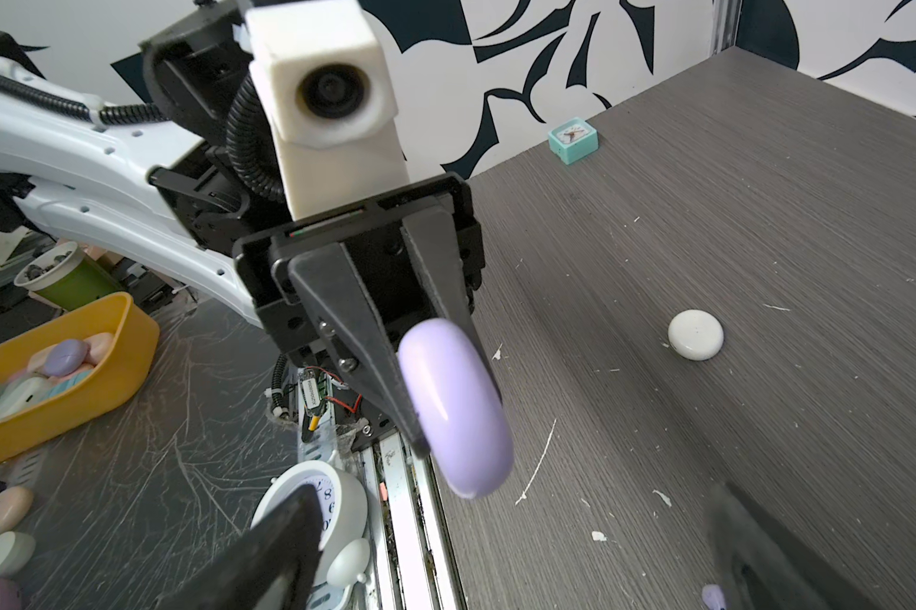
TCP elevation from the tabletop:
27.1 cm
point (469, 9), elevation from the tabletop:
19.3 cm
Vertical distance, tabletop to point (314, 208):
28.7 cm
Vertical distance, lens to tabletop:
37.2 cm
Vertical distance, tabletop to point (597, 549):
0.0 cm
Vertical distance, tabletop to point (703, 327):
1.9 cm
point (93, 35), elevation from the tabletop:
31.1 cm
